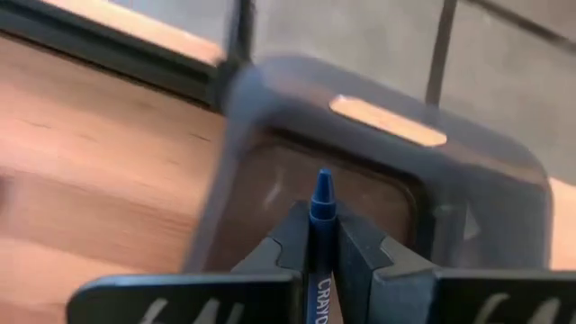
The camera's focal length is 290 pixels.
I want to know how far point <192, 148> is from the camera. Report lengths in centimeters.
Roughly 17.6 cm.
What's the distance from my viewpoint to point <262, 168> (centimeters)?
Roughly 18.2 cm.
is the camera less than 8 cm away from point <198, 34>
Nope.
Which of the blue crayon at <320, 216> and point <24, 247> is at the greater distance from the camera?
Point <24, 247>.
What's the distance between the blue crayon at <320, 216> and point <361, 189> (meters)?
Roughly 0.110 m.
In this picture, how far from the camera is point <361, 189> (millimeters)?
Roughly 191 mm.
